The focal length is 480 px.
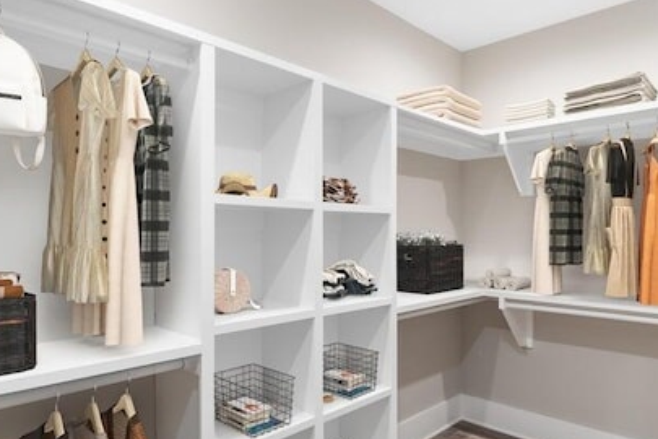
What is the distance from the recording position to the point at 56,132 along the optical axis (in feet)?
4.97

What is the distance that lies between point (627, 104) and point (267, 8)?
1.74m

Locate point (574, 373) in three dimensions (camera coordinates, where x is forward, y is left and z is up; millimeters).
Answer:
(2692, -1462, -914)

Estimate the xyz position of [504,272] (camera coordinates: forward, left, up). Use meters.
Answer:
(2.86, -1.09, -0.33)

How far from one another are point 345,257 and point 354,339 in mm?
385

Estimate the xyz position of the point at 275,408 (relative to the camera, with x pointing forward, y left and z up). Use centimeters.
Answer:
(185, 20, -74)

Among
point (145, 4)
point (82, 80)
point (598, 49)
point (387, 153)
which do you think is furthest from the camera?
point (598, 49)

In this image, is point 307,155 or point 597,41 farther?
point 597,41

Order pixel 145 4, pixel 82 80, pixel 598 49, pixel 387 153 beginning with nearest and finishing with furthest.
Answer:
pixel 82 80 → pixel 145 4 → pixel 387 153 → pixel 598 49

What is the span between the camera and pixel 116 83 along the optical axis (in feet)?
4.77

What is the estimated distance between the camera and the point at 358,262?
87.2 inches

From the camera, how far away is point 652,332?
2409mm

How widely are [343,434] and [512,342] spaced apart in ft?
4.43

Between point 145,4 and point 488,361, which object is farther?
point 488,361

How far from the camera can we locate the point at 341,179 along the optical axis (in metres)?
2.12

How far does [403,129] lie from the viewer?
2.41 metres

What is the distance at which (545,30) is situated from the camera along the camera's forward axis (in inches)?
113

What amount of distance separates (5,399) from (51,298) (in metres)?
0.47

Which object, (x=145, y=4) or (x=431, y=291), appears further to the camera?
(x=431, y=291)

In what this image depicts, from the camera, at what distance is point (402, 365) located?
280cm

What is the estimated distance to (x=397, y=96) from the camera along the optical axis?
2.75 m

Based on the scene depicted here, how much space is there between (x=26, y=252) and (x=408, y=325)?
6.55ft

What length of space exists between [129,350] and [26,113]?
2.16 ft
